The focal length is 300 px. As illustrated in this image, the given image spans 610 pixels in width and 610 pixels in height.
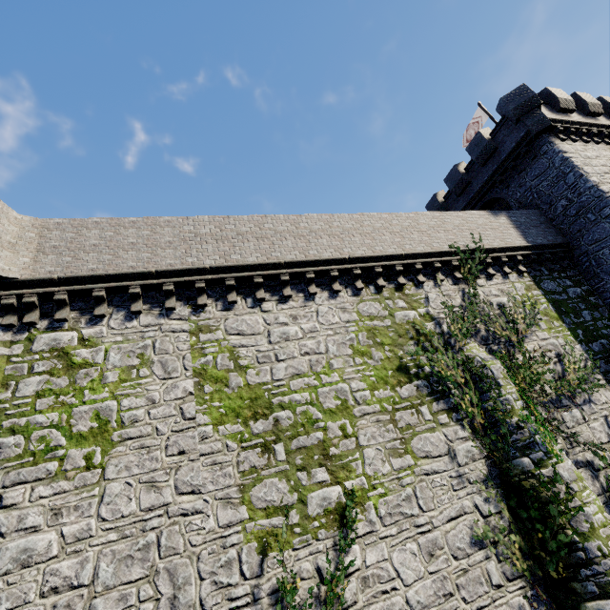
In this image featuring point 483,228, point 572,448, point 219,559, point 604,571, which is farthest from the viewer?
point 483,228

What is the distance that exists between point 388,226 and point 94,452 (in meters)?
13.2

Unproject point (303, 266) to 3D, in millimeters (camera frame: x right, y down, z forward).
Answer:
(-55, -1486, 11742)

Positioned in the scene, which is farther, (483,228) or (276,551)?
(483,228)

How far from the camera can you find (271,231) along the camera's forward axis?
1220 cm

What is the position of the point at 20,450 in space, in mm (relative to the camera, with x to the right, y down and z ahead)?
(-6905, 3528, 7402)

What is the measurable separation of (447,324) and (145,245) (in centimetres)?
1153

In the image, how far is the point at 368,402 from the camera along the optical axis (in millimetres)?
9922

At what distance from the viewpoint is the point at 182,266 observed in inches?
412

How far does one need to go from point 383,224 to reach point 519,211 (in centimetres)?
911

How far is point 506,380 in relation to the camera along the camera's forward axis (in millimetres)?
10859

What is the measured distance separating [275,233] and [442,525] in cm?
1099

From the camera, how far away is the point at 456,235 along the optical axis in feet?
48.0

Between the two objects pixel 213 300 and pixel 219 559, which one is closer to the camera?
pixel 219 559

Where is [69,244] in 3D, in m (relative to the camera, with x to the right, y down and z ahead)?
(-7.70, -1.98, 9.96)

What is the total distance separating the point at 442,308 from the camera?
12.7 metres

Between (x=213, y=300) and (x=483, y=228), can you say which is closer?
(x=213, y=300)

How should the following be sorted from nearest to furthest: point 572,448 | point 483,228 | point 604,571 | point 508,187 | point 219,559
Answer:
point 219,559
point 604,571
point 572,448
point 483,228
point 508,187

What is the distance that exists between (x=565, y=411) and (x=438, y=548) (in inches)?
268

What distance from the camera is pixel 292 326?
1076 cm

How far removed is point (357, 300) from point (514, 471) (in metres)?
7.33

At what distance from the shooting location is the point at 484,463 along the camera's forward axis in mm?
9711

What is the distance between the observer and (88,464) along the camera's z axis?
7.54m
